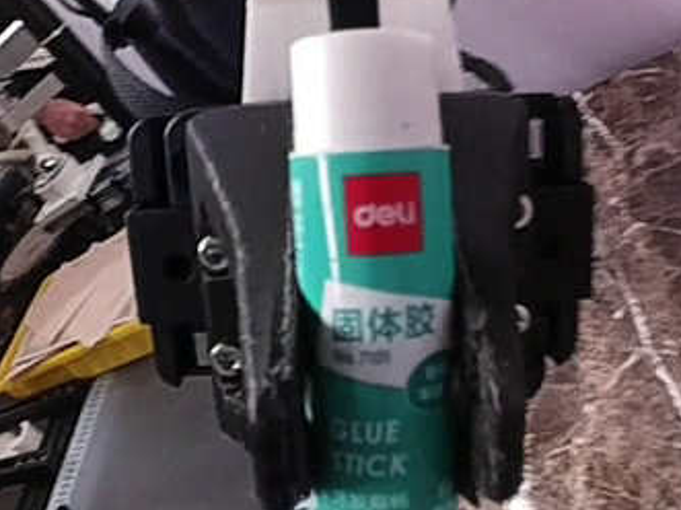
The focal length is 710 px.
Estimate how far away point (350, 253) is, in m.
0.078
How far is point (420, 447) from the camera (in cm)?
7.9
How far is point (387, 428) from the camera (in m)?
0.078
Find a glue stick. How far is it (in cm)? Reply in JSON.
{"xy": [373, 188], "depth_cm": 7.8}
